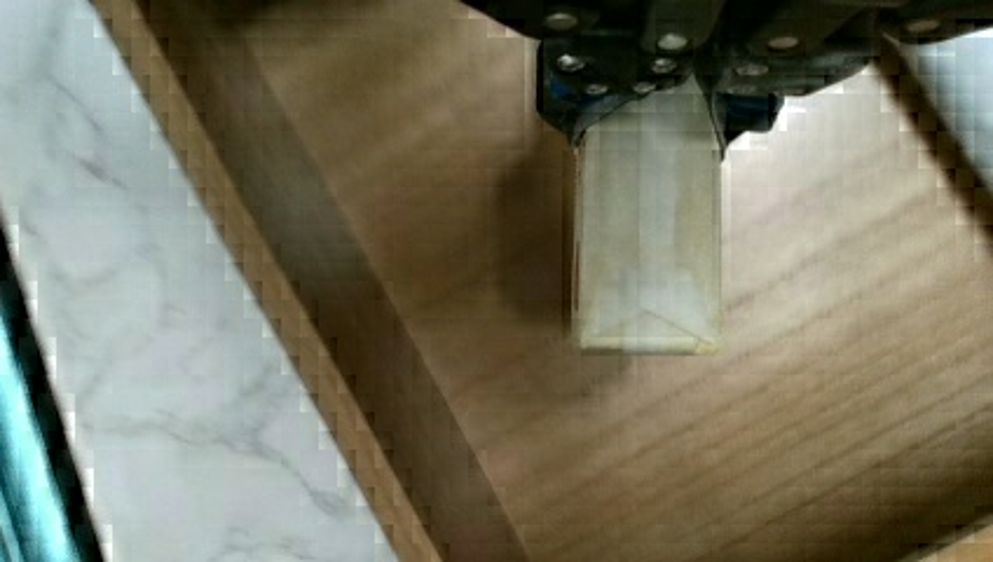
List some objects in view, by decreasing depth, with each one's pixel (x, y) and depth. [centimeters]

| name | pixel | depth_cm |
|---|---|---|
| shiny teal object | [43, 513] | 27.8 |
| brown wooden tray | [385, 176] | 23.4 |

